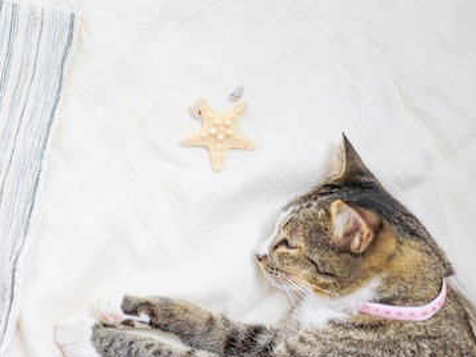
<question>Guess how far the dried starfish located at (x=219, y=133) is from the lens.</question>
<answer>66.7cm.</answer>
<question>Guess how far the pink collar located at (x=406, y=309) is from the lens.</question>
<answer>61.2cm.</answer>
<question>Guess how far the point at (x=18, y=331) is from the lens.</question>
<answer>67.0cm.</answer>
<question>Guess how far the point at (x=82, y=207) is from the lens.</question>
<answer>67.7cm.</answer>
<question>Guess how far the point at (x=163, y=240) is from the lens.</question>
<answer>67.4cm.</answer>
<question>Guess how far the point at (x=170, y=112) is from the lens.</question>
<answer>68.3cm.</answer>
